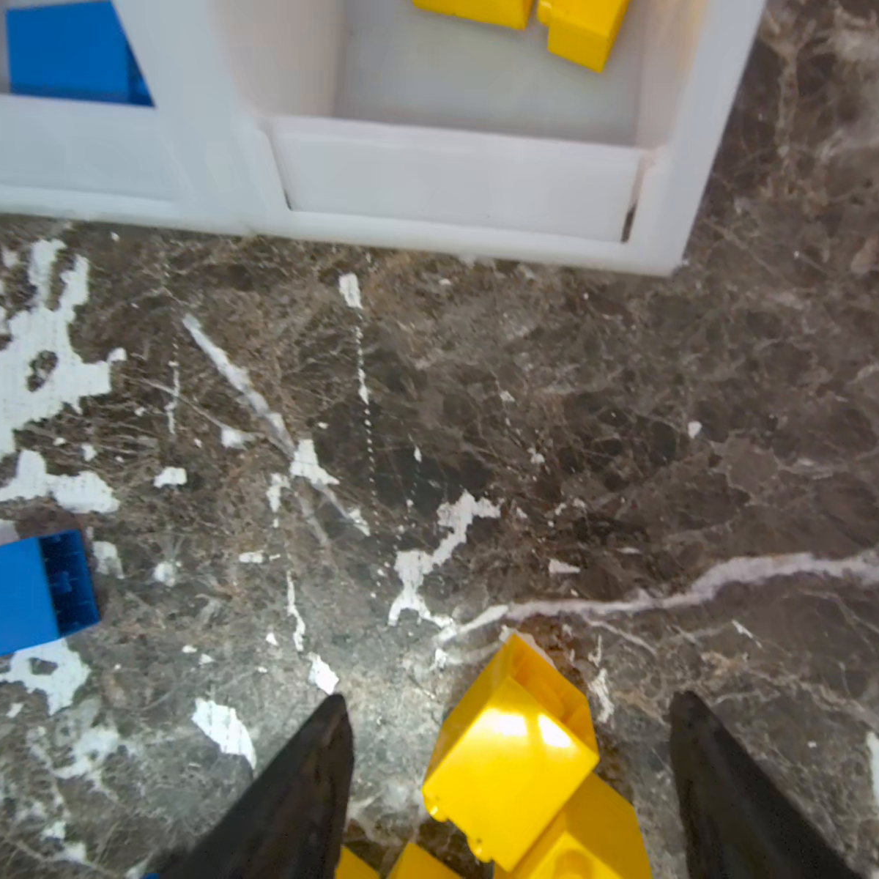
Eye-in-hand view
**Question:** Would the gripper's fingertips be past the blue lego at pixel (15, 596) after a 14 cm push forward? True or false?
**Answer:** true

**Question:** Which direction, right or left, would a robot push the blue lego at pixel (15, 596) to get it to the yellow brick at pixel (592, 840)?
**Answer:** right

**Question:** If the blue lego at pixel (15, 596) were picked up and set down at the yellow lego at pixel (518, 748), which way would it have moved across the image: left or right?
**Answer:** right

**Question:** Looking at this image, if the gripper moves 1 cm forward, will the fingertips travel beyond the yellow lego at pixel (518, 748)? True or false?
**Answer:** false

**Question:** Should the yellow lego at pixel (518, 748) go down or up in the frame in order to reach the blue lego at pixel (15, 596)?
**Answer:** up

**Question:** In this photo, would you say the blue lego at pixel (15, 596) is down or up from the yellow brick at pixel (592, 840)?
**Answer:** up

